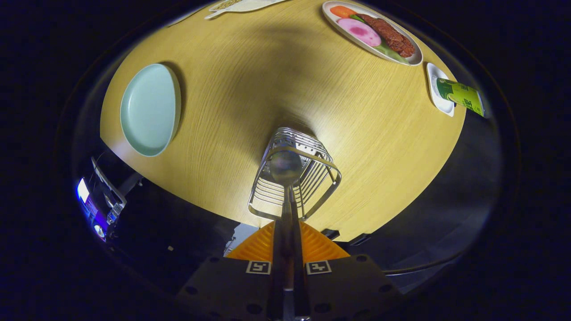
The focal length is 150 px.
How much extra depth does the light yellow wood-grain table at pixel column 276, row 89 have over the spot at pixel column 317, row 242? Just about 7.4 centimetres.
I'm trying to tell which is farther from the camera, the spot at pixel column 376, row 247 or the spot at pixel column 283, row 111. The spot at pixel column 376, row 247.
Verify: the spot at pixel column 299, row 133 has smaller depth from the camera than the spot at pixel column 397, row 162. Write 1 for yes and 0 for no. 1
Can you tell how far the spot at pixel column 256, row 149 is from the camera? Its depth is about 22.1 centimetres.
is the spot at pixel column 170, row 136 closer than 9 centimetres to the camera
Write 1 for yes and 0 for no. 0
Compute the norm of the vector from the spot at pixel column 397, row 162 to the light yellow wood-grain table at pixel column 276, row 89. They're about 25.7 centimetres apart.
